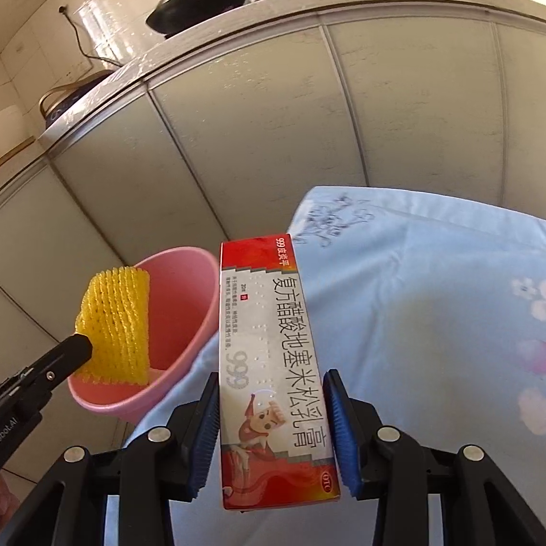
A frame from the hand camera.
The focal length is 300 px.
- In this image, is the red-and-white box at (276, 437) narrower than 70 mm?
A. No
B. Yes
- B
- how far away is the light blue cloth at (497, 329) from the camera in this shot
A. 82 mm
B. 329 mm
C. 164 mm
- C
